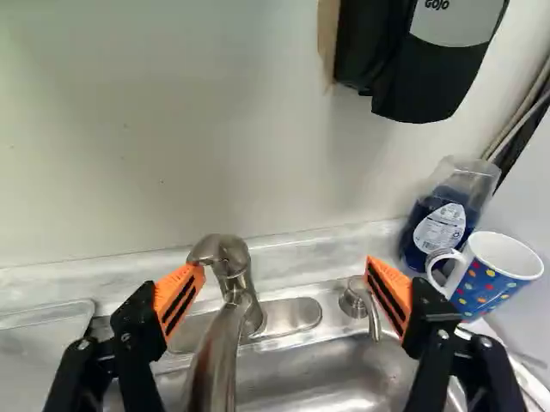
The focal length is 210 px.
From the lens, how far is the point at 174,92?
8.79 inches

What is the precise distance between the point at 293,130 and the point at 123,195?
252mm

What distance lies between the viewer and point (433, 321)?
106 mm

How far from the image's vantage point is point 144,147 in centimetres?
25.1

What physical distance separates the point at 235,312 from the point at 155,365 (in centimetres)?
23.2

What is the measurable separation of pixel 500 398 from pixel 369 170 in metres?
0.297

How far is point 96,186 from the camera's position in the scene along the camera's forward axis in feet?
0.887

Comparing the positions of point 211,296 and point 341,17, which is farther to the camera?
point 211,296

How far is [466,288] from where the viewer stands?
30.3 centimetres

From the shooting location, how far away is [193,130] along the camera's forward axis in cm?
25.1

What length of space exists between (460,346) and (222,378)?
13.6cm

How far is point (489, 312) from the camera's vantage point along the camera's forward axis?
0.312m

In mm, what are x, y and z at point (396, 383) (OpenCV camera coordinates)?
(197, 294, 350)

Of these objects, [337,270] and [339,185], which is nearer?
[339,185]

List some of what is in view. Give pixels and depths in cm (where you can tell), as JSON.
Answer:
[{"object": "blue soap bottle", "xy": [440, 225], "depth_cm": 32.6}, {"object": "soap dispenser", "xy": [420, 60], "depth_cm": 16.0}, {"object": "blue cup", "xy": [487, 284], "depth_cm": 27.5}, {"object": "faucet", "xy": [225, 297]}]

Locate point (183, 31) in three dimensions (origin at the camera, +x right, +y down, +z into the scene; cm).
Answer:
(-9.6, -17.7, 19.4)

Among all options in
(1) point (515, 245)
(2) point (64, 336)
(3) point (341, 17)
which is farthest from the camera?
(2) point (64, 336)

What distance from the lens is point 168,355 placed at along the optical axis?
12.22 inches
